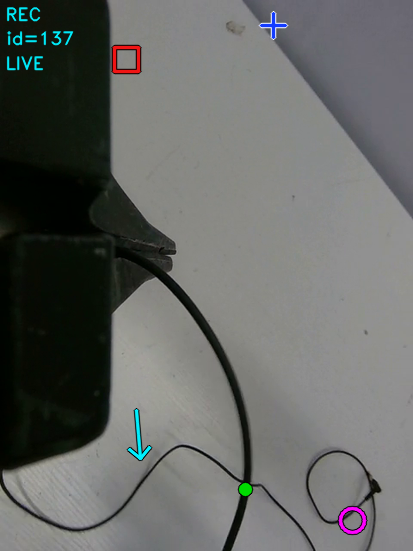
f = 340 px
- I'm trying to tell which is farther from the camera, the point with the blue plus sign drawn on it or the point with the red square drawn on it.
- When the point with the blue plus sign drawn on it and the point with the red square drawn on it are compared by camera distance, the farther is the point with the blue plus sign drawn on it.
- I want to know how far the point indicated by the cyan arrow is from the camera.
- From the viewpoint of this photo, the point indicated by the cyan arrow is 32.1 cm away.
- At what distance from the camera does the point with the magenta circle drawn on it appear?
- The point with the magenta circle drawn on it has a depth from the camera of 38.9 cm.
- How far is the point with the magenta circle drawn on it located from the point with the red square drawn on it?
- In the real scene, the point with the magenta circle drawn on it and the point with the red square drawn on it are separated by 61.3 cm, point to point.
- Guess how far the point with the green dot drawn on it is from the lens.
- The point with the green dot drawn on it appears at a camera distance of 35.0 cm.
